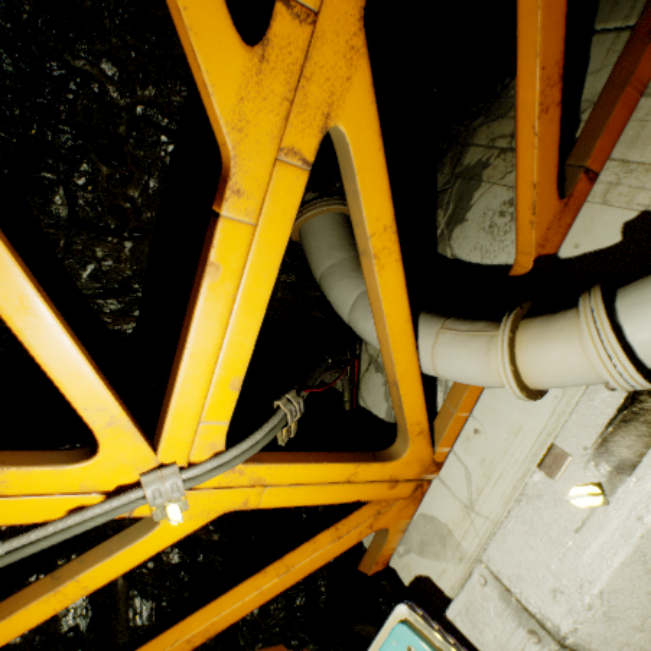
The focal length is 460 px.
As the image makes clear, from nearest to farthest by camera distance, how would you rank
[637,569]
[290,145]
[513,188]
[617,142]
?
[290,145] < [637,569] < [617,142] < [513,188]

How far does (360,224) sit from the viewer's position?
2.76 meters

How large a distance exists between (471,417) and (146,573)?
333 centimetres

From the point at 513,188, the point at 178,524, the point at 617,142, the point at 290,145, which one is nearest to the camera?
the point at 290,145

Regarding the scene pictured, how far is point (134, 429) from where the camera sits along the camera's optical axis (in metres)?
2.46

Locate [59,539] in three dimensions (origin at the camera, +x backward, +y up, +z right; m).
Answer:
(-2.38, -1.21, -1.51)

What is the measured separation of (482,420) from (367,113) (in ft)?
8.43

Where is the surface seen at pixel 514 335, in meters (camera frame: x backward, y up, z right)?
(-2.92, -0.08, 1.11)

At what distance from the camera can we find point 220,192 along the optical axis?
2297mm

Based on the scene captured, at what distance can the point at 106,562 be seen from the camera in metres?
2.72

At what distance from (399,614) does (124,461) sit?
2151 mm

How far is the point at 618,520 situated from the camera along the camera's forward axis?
8.64 ft

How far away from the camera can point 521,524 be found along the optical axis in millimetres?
3037

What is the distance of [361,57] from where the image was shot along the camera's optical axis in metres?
2.31

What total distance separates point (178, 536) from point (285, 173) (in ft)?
7.81

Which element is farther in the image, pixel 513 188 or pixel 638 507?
pixel 513 188

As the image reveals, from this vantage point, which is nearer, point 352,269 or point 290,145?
point 290,145

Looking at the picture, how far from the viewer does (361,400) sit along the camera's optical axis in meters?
5.09

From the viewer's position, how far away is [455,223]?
4.45 meters

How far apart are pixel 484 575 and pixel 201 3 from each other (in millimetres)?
3609

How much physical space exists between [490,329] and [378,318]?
692 mm

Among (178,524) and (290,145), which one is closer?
(290,145)

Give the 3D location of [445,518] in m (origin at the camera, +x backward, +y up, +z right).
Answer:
(-4.00, -1.68, 1.02)
